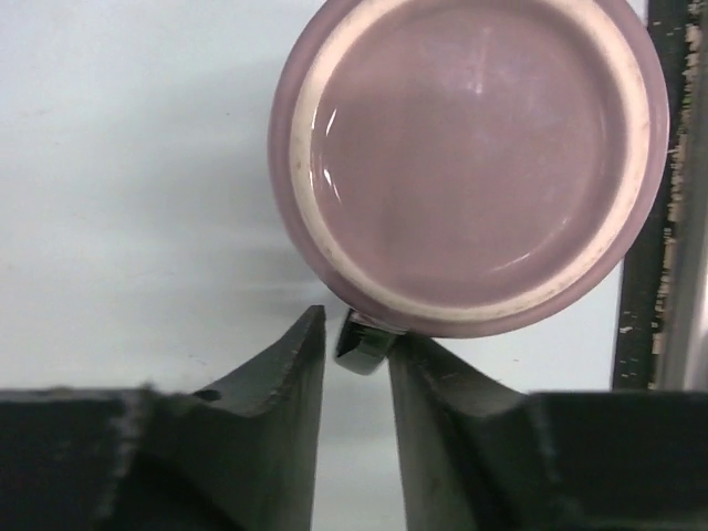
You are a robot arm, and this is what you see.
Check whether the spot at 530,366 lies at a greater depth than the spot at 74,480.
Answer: Yes.
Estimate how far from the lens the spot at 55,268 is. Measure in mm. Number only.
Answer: 198
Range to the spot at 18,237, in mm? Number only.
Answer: 196
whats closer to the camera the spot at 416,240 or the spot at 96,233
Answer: spot at 416,240
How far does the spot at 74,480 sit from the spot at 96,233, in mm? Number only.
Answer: 190
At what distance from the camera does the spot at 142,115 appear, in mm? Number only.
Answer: 178
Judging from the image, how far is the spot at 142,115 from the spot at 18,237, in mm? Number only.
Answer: 84
